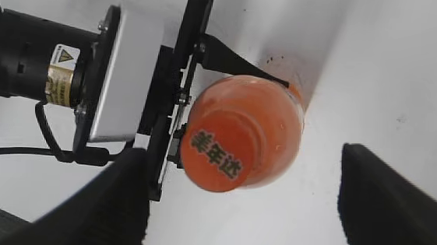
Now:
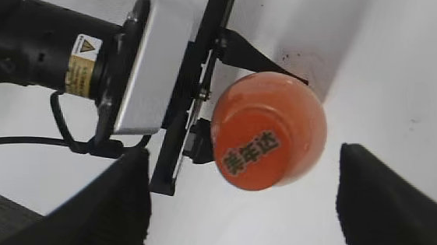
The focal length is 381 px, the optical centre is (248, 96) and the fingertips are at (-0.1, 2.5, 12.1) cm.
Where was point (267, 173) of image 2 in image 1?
[232, 174]
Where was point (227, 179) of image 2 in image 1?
[194, 181]
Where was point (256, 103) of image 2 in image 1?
[223, 108]
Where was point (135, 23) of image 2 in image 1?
[105, 32]
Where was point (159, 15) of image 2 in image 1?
[128, 24]
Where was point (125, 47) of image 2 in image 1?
[99, 55]
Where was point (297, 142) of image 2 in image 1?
[264, 144]
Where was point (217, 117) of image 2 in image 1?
[191, 121]
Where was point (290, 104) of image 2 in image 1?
[258, 109]
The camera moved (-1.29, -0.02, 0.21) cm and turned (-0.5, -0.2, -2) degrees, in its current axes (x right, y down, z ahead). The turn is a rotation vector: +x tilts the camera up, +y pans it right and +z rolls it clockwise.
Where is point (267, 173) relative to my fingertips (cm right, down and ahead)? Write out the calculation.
In image 1: (232, 174)
Lens distortion: small
With the camera's turn undone = (232, 174) rotated by (0.5, 0.2, 2) degrees = (231, 170)
Parallax in x = 231 - 267 = -36 px
Pixels from centre = 231 - 248 = -17 px
Depth = (focal length · move right - pixels from centre · move ahead) / parallax = (381 · (-1.29) - (-17) · 0.21) / (-36) = (-491.49 - (-3.57)) / (-36) = -487.92 / (-36) = 13.6 cm
Right of the camera = (x - centre x) · depth / focal length = (267 - 248) · 13.6 / 381 = 0.7 cm
Down from the camera = (y - centre y) · depth / focal length = (173 - 96) · 13.6 / 381 = 2.7 cm
Offset = (right, down, depth) - fingertips = (0.7, 2.7, 13.6) - (-0.1, 2.5, 12.1) = (0.8, 0.2, 1.5) cm
Between the fingers? maybe
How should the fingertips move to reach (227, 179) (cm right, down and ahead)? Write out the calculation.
In image 1: (194, 181)
Lens distortion: small
With the camera's turn undone = (194, 181) rotated by (0.5, 0.2, 2) degrees = (193, 176)
Parallax in x = 193 - 227 = -34 px
Pixels from centre = 193 - 248 = -55 px
Depth = (focal length · move right - pixels from centre · move ahead) / parallax = (381 · (-1.29) - (-55) · 0.21) / (-34) = (-491.49 - (-11.55)) / (-34) = -479.94 / (-34) = 14.1 cm
Right of the camera = (x - centre x) · depth / focal length = (227 - 248) · 14.1 / 381 = -0.8 cm
Down from the camera = (y - centre y) · depth / focal length = (179 - 96) · 14.1 / 381 = 3.1 cm
Offset = (right, down, depth) - fingertips = (-0.8, 3.1, 14.1) - (-0.1, 2.5, 12.1) = (-0.7, 0.6, 2.0) cm
Between the fingers? no
